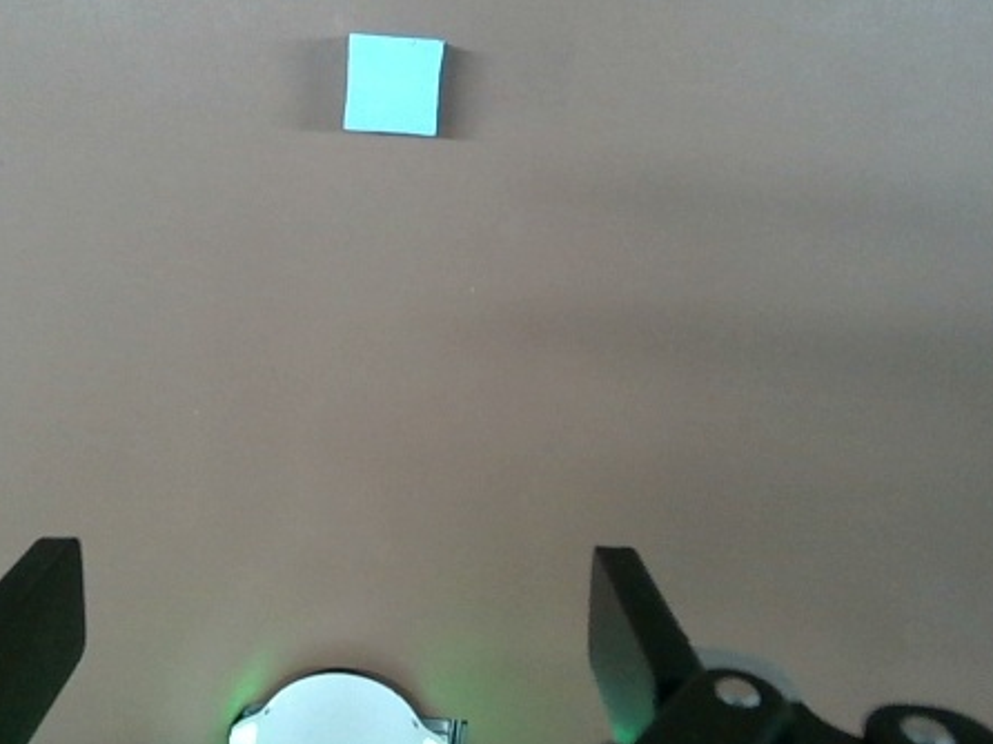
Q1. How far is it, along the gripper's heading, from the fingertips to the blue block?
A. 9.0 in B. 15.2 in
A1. B. 15.2 in

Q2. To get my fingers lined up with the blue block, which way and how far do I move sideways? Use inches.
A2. 0.4 in right

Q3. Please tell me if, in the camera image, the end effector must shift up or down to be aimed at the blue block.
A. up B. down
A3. A. up

